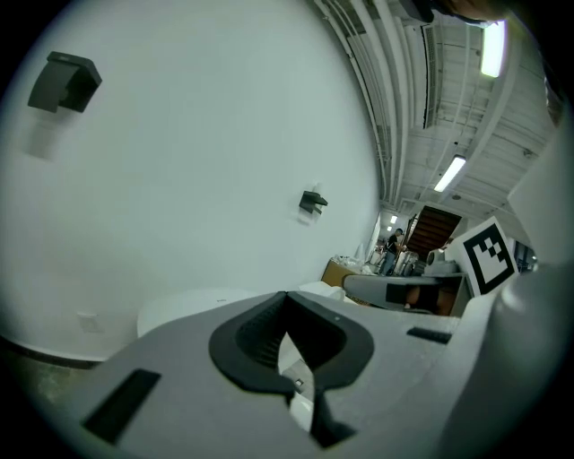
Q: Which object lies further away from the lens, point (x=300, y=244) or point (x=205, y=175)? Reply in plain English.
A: My answer is point (x=300, y=244).
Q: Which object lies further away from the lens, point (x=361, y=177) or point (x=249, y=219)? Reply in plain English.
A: My answer is point (x=361, y=177).
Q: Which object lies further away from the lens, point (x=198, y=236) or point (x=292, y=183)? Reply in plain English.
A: My answer is point (x=292, y=183).
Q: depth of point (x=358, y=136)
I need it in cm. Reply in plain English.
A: Around 119.2 centimeters.
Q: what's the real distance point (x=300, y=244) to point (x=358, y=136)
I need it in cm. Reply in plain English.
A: Around 130.4 centimeters.
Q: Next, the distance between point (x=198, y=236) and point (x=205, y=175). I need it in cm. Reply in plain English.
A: Around 20.9 centimeters.
